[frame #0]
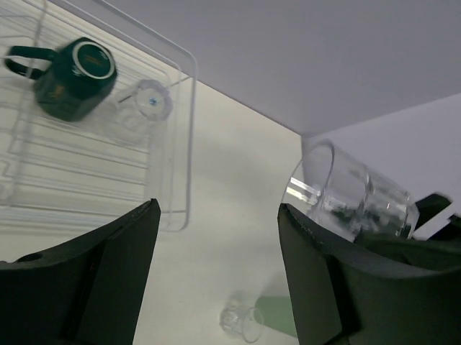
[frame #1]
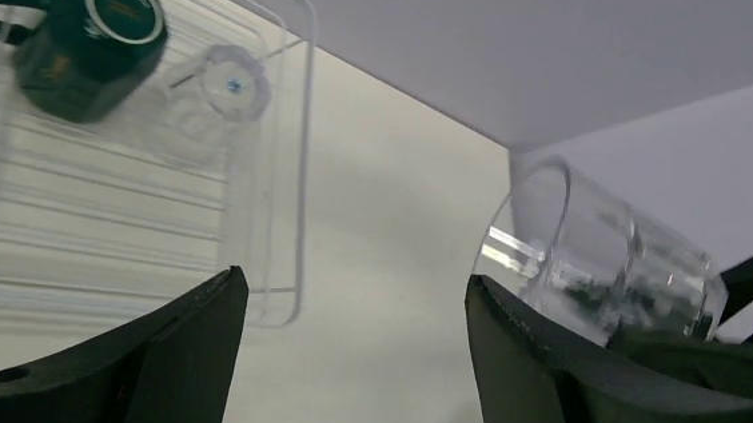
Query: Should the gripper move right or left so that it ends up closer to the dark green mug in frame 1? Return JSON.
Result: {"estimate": "left"}
